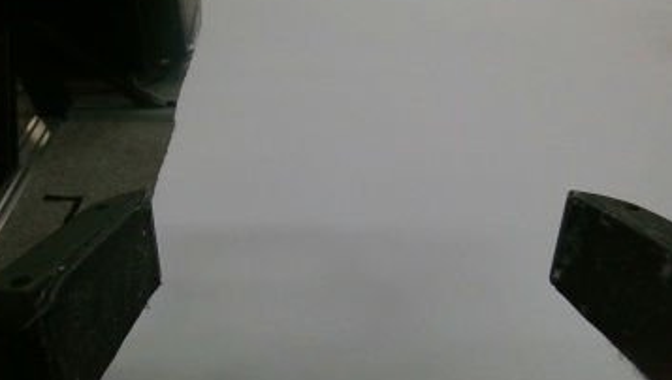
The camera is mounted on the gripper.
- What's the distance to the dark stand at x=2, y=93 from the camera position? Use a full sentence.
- In this image, the depth of the dark stand at x=2, y=93 is roughly 110.3 centimetres.
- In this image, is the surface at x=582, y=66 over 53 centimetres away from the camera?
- no
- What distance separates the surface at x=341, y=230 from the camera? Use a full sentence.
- The surface at x=341, y=230 is at a depth of 17.9 centimetres.
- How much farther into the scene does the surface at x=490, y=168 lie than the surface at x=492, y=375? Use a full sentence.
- The front-to-back separation from the surface at x=492, y=375 back to the surface at x=490, y=168 is 7.6 centimetres.
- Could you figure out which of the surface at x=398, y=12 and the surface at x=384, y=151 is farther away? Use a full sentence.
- Ranking the surface at x=398, y=12 and the surface at x=384, y=151 by depth, the farther comes out as the surface at x=398, y=12.
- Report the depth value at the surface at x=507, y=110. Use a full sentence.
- The depth at the surface at x=507, y=110 is 25.5 centimetres.
